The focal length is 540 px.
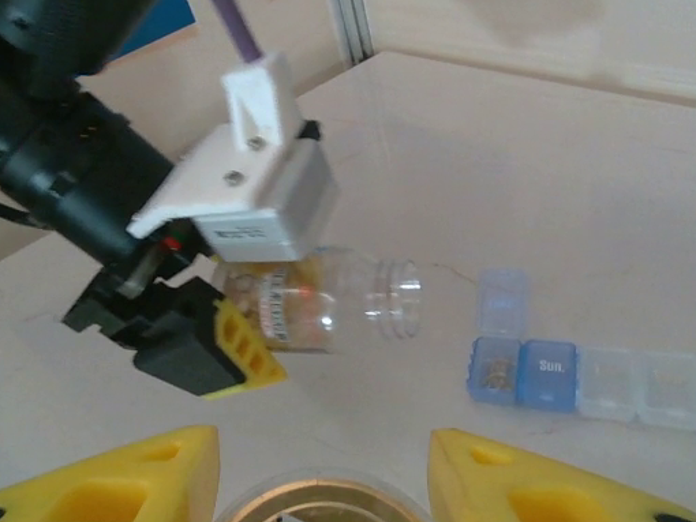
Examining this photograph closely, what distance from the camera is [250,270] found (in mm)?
239

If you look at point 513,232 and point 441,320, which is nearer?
point 441,320

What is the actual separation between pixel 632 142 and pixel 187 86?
54.3 centimetres

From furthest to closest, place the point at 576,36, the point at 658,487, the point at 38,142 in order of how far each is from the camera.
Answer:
1. the point at 576,36
2. the point at 658,487
3. the point at 38,142

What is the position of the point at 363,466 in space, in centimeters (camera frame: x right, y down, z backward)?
(0.9, 11.7, -30.5)

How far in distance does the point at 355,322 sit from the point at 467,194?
0.279 metres

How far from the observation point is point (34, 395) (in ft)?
1.348

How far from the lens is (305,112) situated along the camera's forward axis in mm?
703

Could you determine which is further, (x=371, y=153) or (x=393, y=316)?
(x=371, y=153)

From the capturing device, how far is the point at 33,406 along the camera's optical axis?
0.402 metres

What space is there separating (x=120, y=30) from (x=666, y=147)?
0.445 m

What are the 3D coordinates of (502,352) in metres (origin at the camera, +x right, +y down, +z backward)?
(0.090, 0.054, -0.319)

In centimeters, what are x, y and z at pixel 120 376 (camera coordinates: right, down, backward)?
(-17.6, 9.0, -40.4)

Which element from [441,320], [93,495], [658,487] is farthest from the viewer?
[441,320]

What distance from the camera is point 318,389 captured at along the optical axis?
1.162 ft

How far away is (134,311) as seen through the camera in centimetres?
22.0

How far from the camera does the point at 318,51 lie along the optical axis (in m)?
0.825

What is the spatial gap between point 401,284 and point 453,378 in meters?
0.130

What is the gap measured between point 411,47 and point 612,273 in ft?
1.694

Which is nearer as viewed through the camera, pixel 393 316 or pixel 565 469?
pixel 565 469

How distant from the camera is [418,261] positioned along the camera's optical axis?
0.428 metres

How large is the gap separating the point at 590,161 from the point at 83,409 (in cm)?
45.9

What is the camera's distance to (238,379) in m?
0.230
